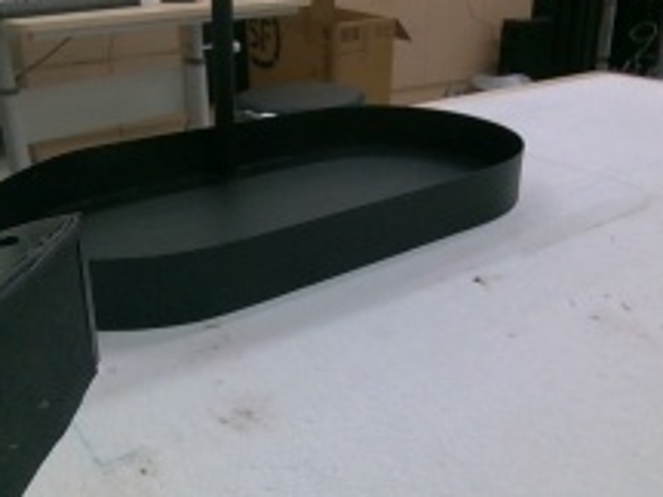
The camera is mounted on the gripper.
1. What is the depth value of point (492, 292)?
around 0.28 m
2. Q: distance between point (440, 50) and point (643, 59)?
around 1.17 m
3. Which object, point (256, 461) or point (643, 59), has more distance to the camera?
point (643, 59)
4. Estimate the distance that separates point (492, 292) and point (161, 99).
around 1.89 m
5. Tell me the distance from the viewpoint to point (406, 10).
around 3.05 m
